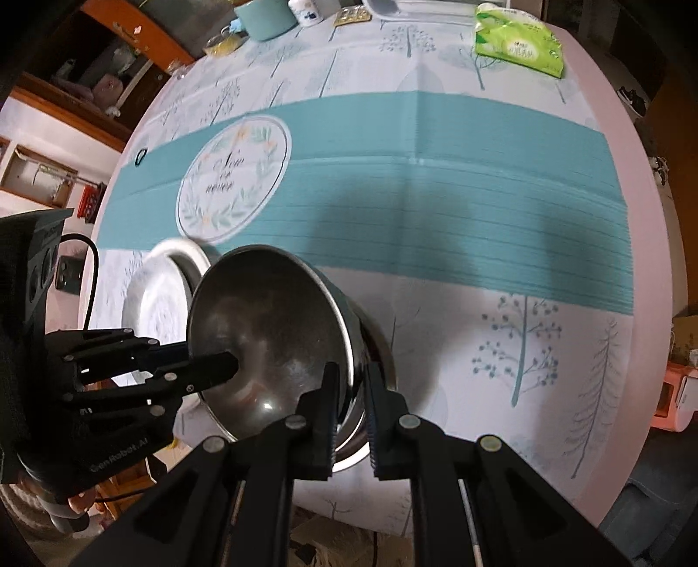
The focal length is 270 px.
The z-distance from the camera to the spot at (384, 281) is 22.3 centimetres.
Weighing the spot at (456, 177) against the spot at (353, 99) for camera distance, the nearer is the spot at (456, 177).
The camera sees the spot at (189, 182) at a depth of 32.0 centimetres.
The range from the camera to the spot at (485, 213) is 20.4 centimetres.
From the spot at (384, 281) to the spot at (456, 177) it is 12.1 centimetres.
